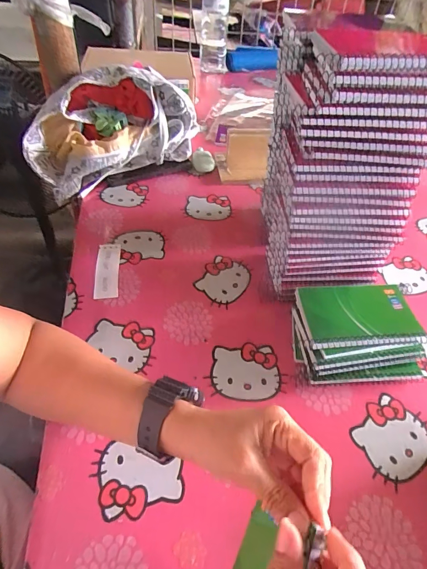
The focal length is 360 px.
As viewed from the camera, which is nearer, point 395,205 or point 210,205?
point 395,205

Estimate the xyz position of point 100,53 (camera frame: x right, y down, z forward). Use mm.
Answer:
(-299, -610, 956)

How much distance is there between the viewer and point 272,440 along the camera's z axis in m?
0.26

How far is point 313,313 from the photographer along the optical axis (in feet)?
1.38

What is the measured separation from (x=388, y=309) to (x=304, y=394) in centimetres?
14.5

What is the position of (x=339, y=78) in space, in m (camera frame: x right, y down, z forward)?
(0.108, -0.177, 0.310)

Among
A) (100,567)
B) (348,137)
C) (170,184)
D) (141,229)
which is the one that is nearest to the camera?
(100,567)

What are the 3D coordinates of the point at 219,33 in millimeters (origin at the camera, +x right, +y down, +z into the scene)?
(17, -722, 1041)

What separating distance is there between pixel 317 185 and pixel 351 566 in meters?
0.32

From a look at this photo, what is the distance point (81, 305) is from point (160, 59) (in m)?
0.74

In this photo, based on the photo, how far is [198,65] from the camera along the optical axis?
114.1 cm

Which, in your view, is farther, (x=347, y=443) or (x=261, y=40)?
(x=261, y=40)

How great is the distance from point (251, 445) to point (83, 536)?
0.597 feet

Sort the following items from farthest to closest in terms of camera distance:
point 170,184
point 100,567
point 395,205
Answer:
point 170,184 > point 395,205 > point 100,567

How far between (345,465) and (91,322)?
32.9 cm

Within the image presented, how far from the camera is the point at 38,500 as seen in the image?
0.32 m

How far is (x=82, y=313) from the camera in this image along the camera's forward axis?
464mm

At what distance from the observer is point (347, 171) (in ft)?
1.22

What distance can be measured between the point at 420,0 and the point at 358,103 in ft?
4.53

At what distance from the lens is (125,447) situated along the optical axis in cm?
35.7

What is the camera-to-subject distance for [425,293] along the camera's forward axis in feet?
1.70

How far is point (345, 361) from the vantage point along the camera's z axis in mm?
400
